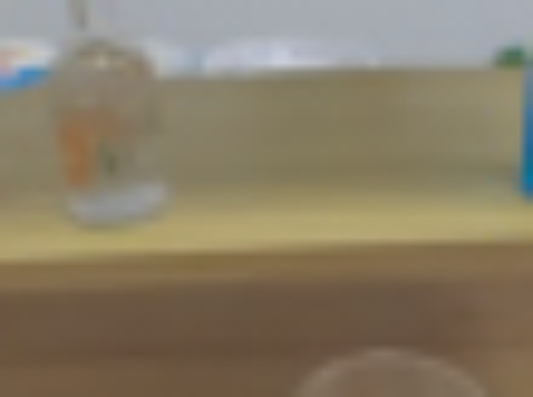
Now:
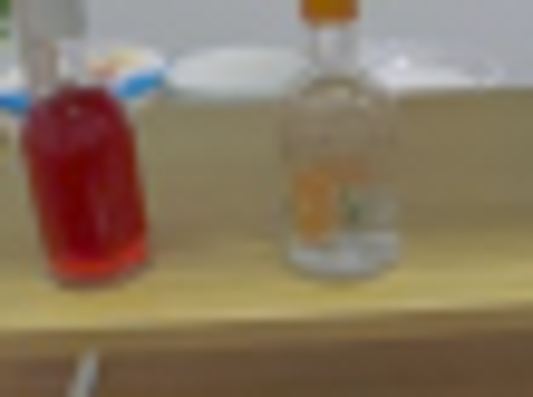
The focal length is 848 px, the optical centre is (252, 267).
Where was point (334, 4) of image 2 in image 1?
out of view
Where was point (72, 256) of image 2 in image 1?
out of view
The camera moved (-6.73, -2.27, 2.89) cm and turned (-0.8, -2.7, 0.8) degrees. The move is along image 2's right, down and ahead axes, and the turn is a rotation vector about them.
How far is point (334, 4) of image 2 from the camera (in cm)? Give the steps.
Match in image 1: out of view, so can't triangulate
Depth ~ 24.6 cm
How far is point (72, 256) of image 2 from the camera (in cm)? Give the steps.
Match in image 1: out of view, so can't triangulate
Depth ~ 28.5 cm
